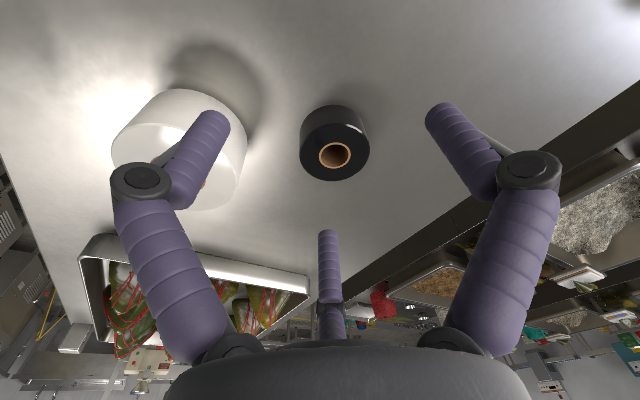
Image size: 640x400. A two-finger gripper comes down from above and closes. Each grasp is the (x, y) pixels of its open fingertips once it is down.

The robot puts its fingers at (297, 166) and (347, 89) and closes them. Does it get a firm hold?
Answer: Yes

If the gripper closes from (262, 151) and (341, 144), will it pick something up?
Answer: No

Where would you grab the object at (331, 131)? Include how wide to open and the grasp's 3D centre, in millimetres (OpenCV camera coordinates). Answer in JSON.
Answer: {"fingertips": [[286, 146], [378, 130]], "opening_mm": 78, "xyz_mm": [10, -52, 203]}

